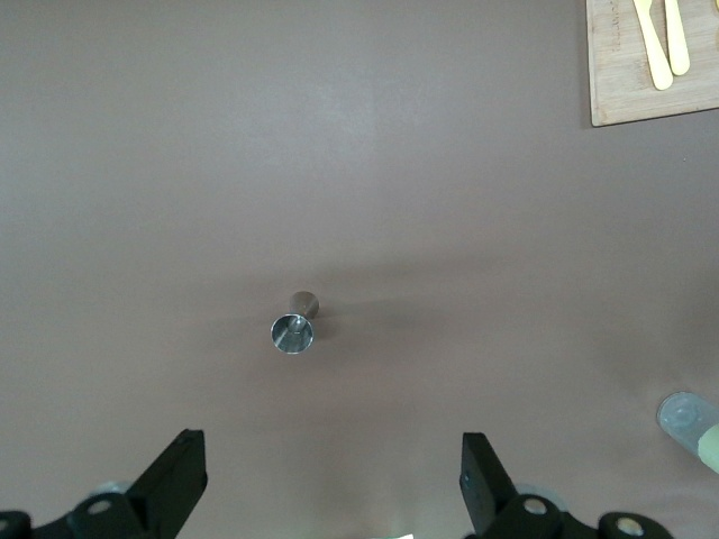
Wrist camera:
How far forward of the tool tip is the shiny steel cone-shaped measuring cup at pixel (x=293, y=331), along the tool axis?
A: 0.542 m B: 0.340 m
B
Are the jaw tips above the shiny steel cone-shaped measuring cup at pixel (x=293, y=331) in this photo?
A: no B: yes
A
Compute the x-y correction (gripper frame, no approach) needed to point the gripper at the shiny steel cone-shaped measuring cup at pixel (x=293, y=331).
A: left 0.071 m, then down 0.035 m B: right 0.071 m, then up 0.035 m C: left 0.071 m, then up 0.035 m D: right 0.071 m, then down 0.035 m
A
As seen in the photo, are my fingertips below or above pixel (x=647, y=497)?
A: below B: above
B
